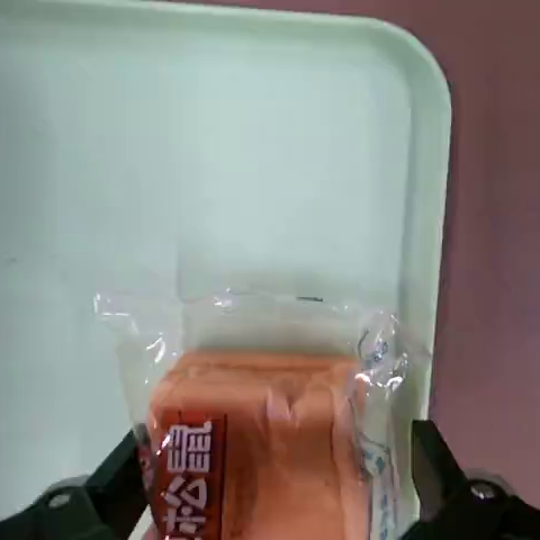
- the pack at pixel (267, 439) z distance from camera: 5 inches.
